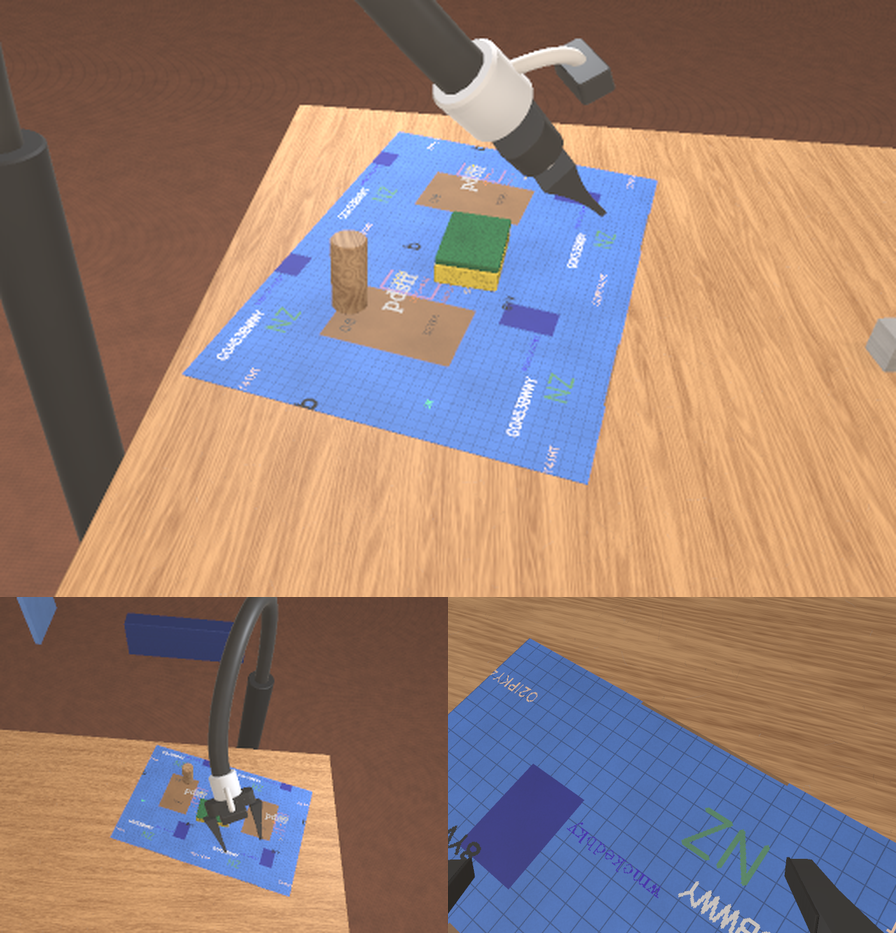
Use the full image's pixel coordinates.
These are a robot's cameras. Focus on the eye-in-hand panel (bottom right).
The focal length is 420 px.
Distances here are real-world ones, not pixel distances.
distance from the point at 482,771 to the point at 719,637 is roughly 13.6 cm
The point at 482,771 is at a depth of 19.6 cm.
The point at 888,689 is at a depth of 19.2 cm.
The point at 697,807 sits 17.6 cm from the camera.
